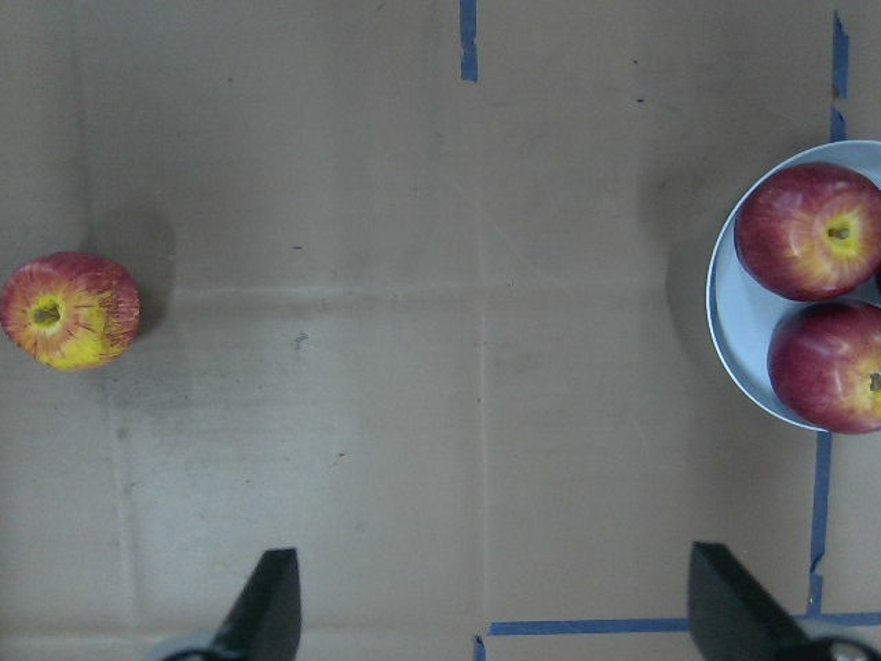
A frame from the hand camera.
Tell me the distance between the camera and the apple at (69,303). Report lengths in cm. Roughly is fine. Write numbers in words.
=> thirty-six centimetres
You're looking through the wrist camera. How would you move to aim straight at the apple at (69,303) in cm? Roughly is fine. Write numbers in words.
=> left by twenty-two centimetres and up by five centimetres
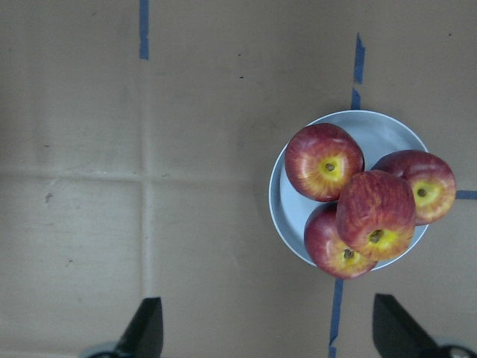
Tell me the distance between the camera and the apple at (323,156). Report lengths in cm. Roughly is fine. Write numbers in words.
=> thirty-two centimetres
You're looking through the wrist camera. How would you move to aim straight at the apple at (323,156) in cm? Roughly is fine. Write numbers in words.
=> right by six centimetres and up by six centimetres
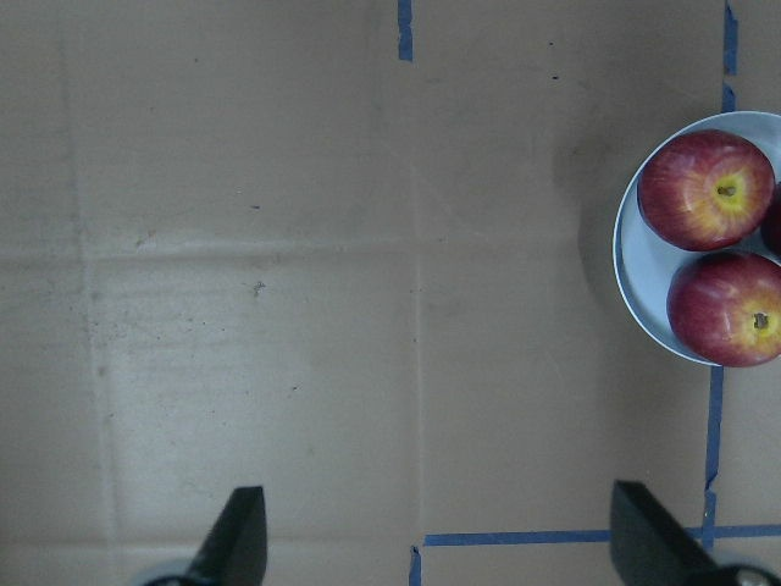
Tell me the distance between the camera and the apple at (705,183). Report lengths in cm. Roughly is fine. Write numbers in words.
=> thirty-five centimetres
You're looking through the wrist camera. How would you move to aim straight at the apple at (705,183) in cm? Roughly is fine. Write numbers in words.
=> right by eighteen centimetres and up by ten centimetres
